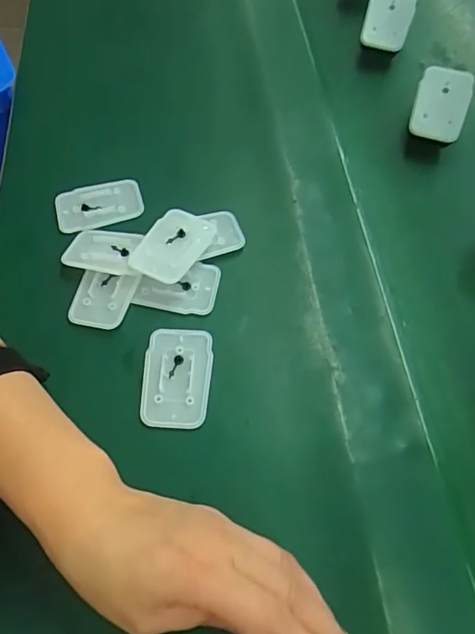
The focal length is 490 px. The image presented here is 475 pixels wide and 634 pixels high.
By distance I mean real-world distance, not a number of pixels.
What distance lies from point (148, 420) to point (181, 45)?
26.30 inches

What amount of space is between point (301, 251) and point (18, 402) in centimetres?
22.1

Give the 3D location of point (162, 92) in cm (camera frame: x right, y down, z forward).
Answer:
(-14.1, -42.2, 91.1)

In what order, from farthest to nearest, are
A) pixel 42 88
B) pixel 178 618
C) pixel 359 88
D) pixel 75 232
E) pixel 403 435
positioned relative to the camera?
pixel 42 88
pixel 359 88
pixel 75 232
pixel 403 435
pixel 178 618

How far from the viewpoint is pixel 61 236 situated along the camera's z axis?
384 millimetres

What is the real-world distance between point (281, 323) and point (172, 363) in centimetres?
8.1

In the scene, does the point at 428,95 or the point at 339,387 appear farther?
the point at 428,95

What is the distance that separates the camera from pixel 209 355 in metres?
0.337

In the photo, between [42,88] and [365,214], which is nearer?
[365,214]

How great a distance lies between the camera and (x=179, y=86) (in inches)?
35.35

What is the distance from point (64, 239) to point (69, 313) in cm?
6.7

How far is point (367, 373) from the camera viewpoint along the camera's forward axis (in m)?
0.329

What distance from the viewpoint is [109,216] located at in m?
0.390

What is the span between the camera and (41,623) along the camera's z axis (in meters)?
0.255

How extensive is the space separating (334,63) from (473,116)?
0.155 m

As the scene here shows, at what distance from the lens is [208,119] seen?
3.263 ft

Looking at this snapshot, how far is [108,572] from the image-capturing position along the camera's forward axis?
0.724 feet

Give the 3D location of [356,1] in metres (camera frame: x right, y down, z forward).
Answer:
(0.123, -0.325, 0.509)

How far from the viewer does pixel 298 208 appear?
1.282 ft

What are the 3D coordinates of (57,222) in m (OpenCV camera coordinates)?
(-0.147, -0.078, 0.393)

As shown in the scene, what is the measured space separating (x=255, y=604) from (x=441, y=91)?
0.399 m

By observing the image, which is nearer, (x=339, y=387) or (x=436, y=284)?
(x=339, y=387)

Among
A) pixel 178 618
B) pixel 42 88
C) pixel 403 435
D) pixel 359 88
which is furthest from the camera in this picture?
pixel 42 88
